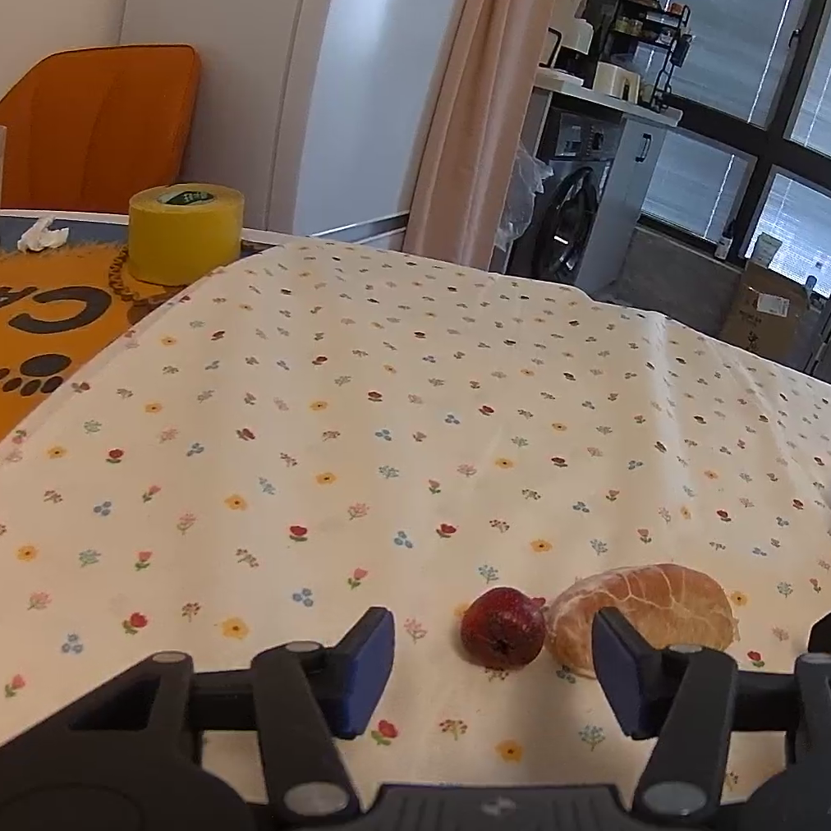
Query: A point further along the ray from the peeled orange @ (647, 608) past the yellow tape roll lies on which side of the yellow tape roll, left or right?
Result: left
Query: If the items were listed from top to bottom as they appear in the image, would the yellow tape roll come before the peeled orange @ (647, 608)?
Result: yes
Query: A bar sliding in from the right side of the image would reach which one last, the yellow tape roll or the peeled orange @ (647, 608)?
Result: the yellow tape roll
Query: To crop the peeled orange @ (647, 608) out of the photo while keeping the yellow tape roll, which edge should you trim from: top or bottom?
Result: bottom
